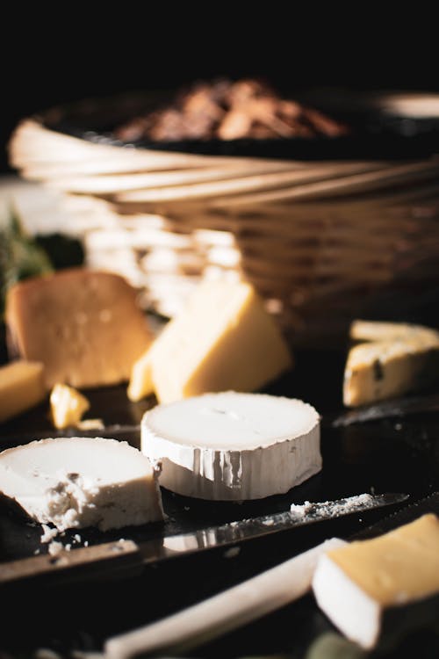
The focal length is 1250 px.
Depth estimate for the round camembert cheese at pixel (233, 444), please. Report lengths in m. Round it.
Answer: 0.55 meters
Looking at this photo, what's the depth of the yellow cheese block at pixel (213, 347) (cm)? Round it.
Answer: 66 centimeters
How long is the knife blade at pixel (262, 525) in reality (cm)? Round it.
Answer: 11 centimeters
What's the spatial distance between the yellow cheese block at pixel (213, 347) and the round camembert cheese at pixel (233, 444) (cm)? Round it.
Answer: 12 centimeters
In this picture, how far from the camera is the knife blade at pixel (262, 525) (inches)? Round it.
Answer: 20 inches
